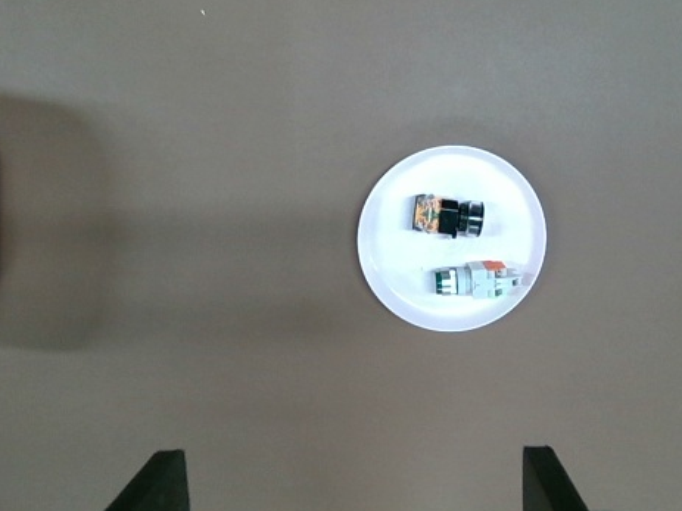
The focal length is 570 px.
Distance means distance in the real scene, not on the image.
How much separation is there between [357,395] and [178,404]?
19.0cm

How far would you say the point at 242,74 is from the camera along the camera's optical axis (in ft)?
1.806

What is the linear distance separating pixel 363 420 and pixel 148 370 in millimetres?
233

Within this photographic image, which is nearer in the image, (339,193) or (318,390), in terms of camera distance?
(339,193)

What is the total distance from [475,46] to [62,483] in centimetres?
63.6

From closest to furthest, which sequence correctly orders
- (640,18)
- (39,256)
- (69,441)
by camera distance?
(640,18) → (39,256) → (69,441)

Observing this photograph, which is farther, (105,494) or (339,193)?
(105,494)

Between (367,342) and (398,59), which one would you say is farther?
(367,342)

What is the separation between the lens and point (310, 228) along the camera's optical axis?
0.575 meters

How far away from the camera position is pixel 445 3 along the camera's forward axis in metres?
0.521

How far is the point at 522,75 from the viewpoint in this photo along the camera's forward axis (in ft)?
1.731

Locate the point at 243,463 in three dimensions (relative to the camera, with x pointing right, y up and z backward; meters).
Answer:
(-0.105, -0.226, -0.632)

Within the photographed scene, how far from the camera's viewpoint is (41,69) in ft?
1.858

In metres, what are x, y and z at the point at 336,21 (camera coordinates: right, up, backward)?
(-0.004, 0.220, -0.533)

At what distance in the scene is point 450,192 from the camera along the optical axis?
0.549 m

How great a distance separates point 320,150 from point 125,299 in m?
0.253

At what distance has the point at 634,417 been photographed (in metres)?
0.584

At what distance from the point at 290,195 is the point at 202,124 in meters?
0.108

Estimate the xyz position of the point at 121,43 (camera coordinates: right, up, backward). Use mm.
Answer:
(-206, 201, -555)

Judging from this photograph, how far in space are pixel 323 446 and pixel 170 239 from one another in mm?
272

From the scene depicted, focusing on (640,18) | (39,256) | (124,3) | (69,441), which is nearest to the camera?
(640,18)

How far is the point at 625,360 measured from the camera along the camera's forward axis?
57.3 centimetres

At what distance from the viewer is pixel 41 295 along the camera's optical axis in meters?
0.612
